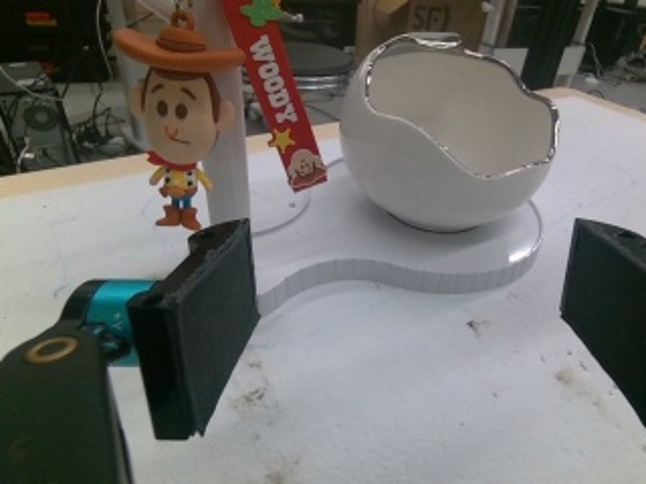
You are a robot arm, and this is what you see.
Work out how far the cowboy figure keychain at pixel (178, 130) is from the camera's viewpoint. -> The depth is 15.1 cm.
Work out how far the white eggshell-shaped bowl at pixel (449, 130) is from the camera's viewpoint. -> The depth is 33.1 cm.
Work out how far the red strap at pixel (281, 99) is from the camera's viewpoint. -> The depth is 17.3 cm.
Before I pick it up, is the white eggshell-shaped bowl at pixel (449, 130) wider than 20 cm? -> no
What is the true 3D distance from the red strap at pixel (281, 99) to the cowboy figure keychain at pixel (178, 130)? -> That's roughly 4.2 cm.
